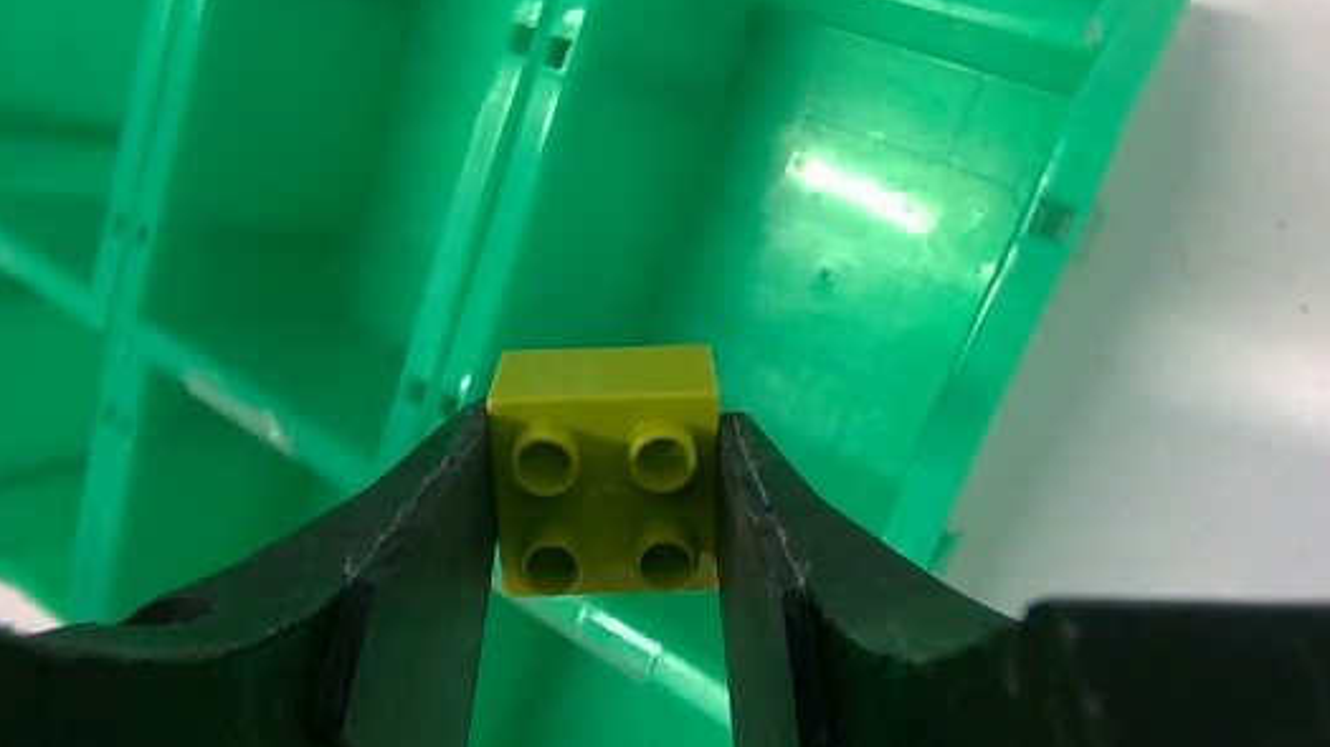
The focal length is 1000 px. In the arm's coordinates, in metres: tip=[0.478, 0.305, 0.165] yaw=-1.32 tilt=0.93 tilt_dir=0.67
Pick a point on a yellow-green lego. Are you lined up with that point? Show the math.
Yellow-green lego: at (604, 429)
Where the gripper would land if it went straight down: (607, 431)
Offset right in the image ≈ 0.006 m
Offset up in the image ≈ 0.003 m
Image right, in the arm's axes = (cos(yaw), sin(yaw)) = (cos(-1.32), sin(-1.32)) = (0.248, -0.969)
Image up, in the arm's axes = (-sin(yaw), cos(yaw)) = (0.969, 0.248)
Move = offset right * image right + offset up * image up = 0.006 * (0.248, -0.969) + 0.003 * (0.969, 0.248) = (0.004, -0.005) m
New position = tip + move = (0.478, 0.305) + (0.004, -0.005) = (0.482, 0.300) m
Distance to move = sqrt(0.004^2 + (-0.005)^2) = 0.006 m
Lined up (within 0.02 m)? 0.006 < 0.02, so yes
